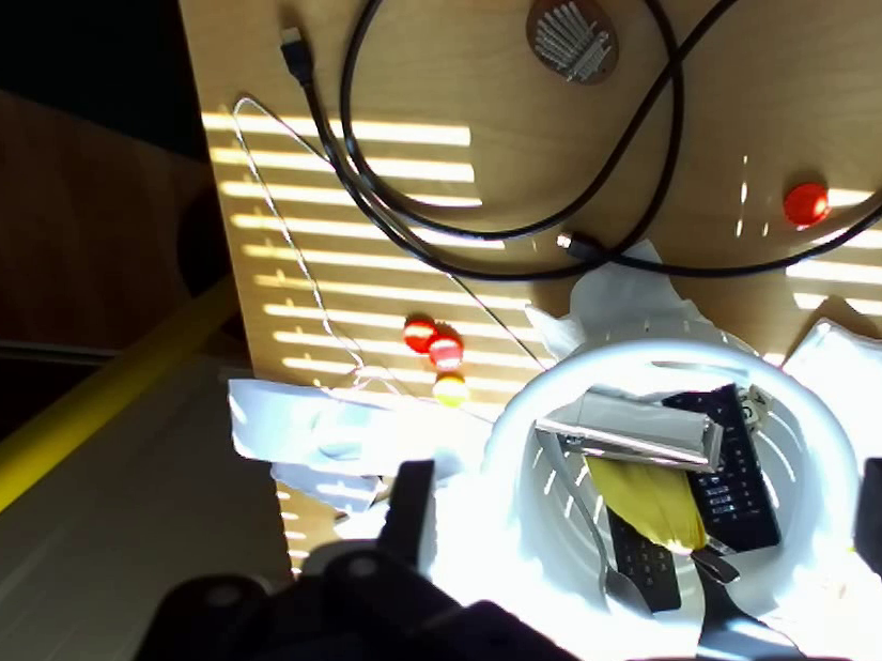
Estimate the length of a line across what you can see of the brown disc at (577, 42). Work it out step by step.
Real size ~ 6.2 cm
Opposite edges: (528, 42), (617, 42)
Size in pixels = 617 - 528 = 89 px
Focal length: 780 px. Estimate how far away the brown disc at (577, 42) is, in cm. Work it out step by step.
Distance = focal length * real size / size in pixels = 780 * 6.2 / 89 = 54.3 cm
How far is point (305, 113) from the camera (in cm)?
61.8
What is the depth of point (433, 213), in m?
0.645
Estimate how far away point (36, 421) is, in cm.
101.3
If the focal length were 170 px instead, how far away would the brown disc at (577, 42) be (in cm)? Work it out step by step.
Distance = focal length * real size / size in pixels = 170 * 6.2 / 89 = 11.8 cm
